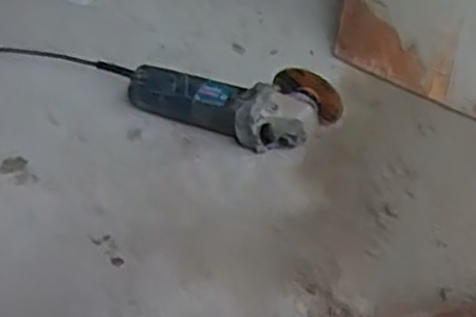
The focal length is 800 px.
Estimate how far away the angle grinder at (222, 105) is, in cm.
102.7
